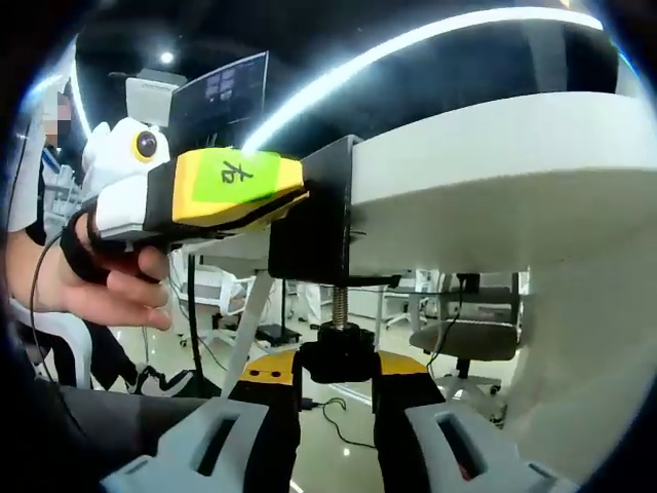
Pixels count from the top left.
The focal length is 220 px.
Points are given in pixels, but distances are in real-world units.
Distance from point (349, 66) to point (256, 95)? 1.52 m
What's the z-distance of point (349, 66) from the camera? 1.57 m
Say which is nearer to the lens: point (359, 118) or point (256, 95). point (256, 95)
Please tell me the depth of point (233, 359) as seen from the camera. 0.61 m
